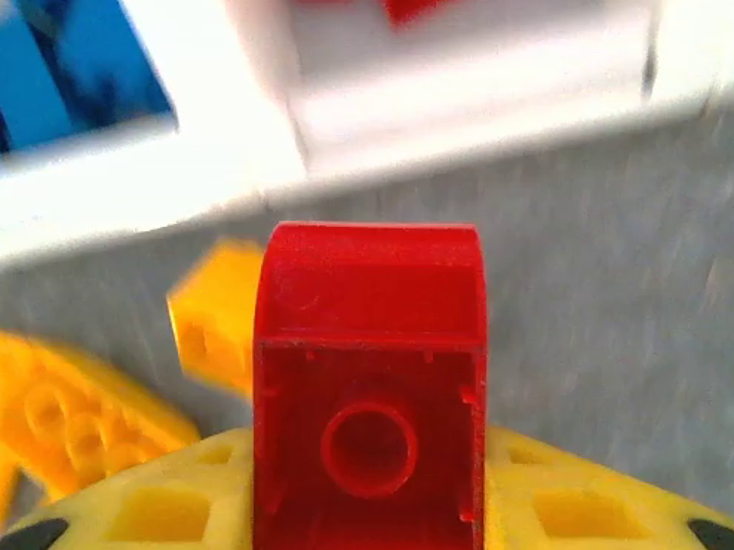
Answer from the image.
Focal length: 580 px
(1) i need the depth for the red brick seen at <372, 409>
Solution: 75 millimeters
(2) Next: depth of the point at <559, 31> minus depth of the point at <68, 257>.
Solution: -71 millimeters
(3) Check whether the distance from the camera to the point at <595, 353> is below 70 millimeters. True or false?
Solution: false
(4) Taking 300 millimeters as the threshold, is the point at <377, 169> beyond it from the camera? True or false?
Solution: false
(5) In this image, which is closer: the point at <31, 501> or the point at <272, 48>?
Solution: the point at <272, 48>
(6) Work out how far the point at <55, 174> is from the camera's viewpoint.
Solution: 157 millimeters
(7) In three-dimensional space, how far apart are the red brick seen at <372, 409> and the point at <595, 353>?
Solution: 115 millimeters
